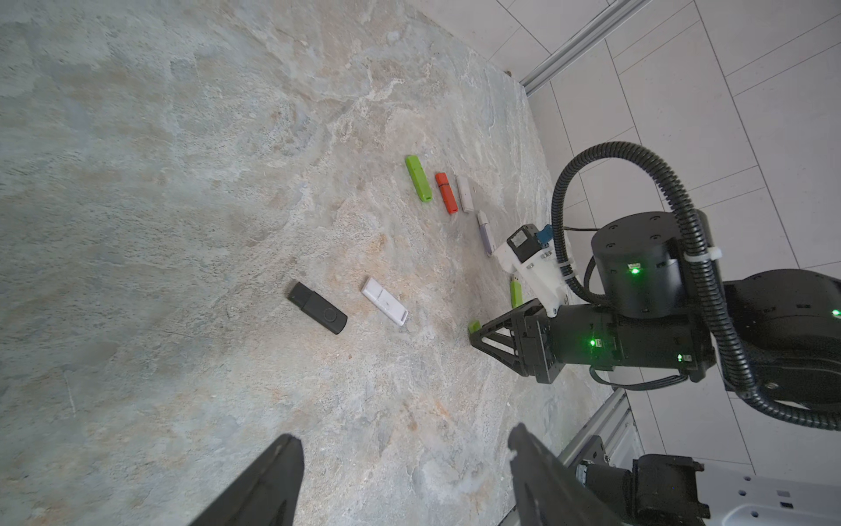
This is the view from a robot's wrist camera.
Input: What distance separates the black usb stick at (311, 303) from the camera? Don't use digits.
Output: Twenty-four centimetres.
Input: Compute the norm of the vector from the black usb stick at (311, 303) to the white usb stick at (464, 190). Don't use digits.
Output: Twenty-eight centimetres.
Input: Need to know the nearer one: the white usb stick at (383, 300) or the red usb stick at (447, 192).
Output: The white usb stick.
